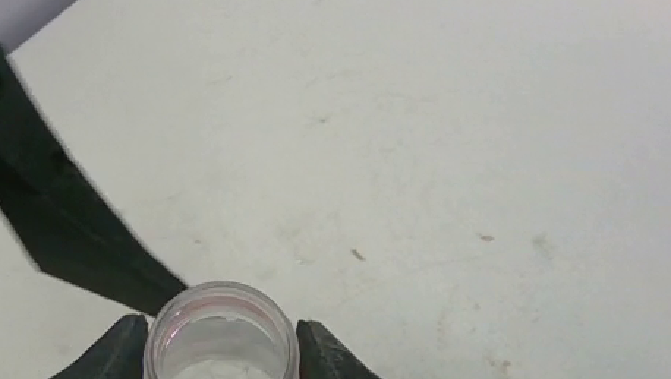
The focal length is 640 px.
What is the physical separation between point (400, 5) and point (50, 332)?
1.340ft

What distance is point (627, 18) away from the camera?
0.57 m

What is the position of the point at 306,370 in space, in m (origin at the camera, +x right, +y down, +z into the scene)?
(-0.005, 0.034, 0.117)

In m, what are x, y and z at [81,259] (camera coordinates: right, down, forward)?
(-0.083, 0.023, 0.196)

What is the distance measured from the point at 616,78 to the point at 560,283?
0.18 metres

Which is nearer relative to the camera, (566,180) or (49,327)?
(49,327)

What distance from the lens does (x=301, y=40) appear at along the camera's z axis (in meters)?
0.58

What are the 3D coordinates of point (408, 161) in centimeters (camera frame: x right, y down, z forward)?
(5.4, -2.1, 51.7)

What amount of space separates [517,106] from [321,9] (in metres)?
0.19

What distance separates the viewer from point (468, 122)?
1.745 feet

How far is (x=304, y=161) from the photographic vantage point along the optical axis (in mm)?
520

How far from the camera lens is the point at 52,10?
0.62 m

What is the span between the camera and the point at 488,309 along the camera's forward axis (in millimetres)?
456

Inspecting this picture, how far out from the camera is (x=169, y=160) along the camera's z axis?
524mm

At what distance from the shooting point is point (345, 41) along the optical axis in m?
0.58

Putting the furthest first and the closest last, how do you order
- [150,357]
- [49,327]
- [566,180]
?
[566,180] > [49,327] > [150,357]

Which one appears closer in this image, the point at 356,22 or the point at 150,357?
the point at 150,357

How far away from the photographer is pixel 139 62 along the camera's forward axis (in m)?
0.58

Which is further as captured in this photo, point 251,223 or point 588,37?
point 588,37

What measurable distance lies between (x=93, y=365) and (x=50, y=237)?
10.0cm

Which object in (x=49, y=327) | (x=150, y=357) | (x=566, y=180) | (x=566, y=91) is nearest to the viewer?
(x=150, y=357)

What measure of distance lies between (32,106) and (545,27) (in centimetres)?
49.3

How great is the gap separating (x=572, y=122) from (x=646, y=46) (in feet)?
0.31
